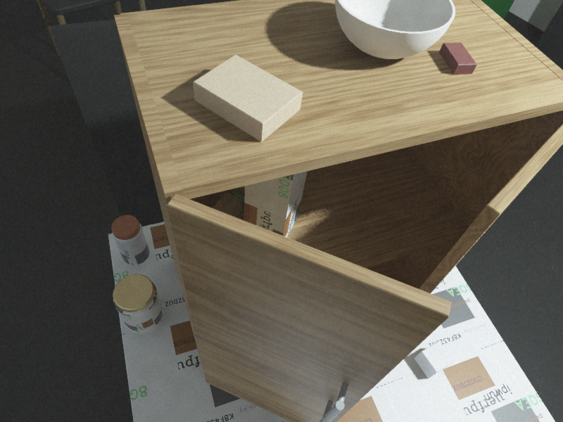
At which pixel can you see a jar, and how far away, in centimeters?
[138,303], 80.5 centimeters

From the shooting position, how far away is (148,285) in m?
0.83

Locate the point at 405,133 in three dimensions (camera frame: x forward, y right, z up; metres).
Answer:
(0.444, 0.130, 0.081)

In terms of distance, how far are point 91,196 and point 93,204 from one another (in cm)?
4.5

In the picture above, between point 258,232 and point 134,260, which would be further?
point 134,260

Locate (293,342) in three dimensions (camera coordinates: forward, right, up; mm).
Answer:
(496, 14, -154)

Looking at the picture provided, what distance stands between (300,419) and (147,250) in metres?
0.50

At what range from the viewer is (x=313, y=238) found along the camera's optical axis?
70.9 cm

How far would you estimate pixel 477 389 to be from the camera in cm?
89.3

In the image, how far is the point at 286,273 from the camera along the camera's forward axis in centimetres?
37.5

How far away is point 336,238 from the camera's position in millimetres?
713

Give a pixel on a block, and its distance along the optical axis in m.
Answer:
[457, 58], 0.509 m

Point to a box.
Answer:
(248,97)

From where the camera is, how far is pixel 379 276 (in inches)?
13.48

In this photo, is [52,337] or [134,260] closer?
[134,260]

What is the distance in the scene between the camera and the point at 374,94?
0.48 m

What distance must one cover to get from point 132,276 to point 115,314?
31.71 inches

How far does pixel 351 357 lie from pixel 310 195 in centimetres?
35.5

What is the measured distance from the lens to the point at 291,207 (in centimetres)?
63.1

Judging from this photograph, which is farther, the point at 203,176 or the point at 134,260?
the point at 134,260
